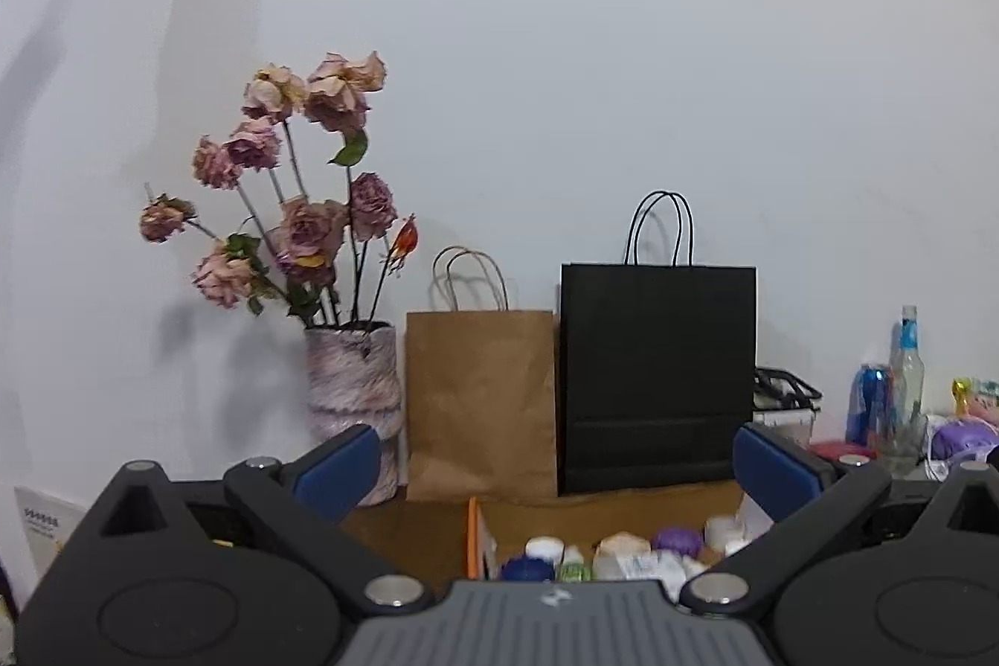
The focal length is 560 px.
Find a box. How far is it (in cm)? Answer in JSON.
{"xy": [497, 524], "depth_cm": 57.5}
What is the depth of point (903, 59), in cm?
82.8
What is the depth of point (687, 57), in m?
0.797
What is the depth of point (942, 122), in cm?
83.7
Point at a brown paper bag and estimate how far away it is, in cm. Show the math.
Location: (477, 370)
Edge pixels: (406, 374), (553, 371)
Apparent span = sqrt((553 - 406)^2 + (374 - 371)^2) = 147 px
True span ≈ 20.5 cm
Distance = focal length * true span / apparent span = 560 * 20.5 / 147 = 78.1 cm
